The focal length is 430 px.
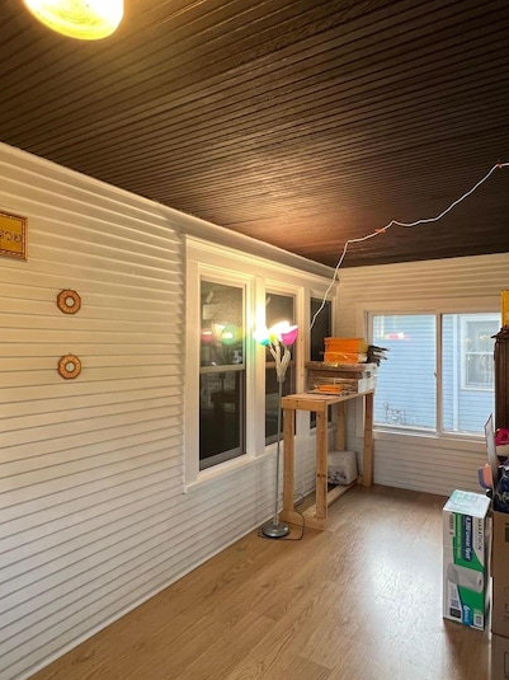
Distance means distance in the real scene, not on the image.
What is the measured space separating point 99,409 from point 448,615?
2.34 meters

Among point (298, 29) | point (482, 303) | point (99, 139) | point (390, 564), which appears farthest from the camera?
point (482, 303)

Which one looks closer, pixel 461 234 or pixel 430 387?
pixel 461 234

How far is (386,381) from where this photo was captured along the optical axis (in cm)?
517

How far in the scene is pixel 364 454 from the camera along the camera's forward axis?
4.78 metres

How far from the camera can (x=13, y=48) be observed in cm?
138

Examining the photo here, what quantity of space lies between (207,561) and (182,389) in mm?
1306

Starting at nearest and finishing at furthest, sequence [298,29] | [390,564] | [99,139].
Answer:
[298,29] → [99,139] → [390,564]

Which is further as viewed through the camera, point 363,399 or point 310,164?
point 363,399

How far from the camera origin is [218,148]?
206cm

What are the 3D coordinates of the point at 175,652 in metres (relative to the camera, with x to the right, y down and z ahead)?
(-0.40, 1.63, 2.27)

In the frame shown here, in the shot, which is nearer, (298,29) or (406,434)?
(298,29)

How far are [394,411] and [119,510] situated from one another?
3548 mm

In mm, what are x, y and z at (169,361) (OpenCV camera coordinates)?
(-566, 147, 2945)

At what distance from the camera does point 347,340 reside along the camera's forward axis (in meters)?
4.43

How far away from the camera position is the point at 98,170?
2410mm

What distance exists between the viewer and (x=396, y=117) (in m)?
1.73

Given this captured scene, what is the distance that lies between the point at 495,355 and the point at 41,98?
3346 mm

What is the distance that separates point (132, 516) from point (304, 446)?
2231mm

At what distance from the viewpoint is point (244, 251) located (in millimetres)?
3678

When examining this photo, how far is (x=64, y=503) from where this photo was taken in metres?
2.31

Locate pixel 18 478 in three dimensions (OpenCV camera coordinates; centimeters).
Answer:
(-112, 66, 211)

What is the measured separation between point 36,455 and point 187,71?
6.06ft
